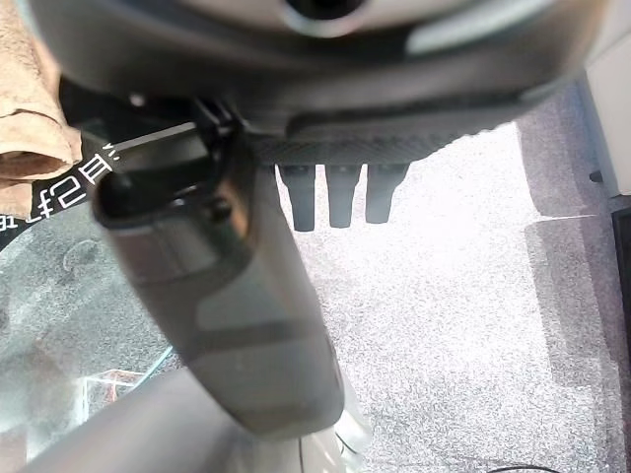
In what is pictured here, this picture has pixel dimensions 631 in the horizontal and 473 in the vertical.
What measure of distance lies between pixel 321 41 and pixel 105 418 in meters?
0.218

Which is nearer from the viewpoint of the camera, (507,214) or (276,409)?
(276,409)

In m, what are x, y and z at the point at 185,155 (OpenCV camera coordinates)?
(-0.024, -0.017, 0.056)

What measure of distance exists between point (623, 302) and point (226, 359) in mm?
808

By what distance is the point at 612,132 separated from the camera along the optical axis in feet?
1.700

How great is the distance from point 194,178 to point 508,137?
762 mm

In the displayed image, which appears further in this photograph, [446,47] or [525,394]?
[525,394]

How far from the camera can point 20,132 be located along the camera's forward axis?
0.215 m

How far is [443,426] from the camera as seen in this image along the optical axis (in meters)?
0.523

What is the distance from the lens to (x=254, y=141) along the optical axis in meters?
0.062

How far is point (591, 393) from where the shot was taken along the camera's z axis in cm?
54.2

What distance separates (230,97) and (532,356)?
69.6 cm

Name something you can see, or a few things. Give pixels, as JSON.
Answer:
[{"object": "cloth", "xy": [30, 118]}]

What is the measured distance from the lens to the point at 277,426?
92 millimetres

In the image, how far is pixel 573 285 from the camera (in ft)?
1.901

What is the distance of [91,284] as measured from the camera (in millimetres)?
573

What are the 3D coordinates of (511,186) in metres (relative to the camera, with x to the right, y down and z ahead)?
(0.409, -0.123, 0.616)

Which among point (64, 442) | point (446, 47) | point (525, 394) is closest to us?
point (446, 47)
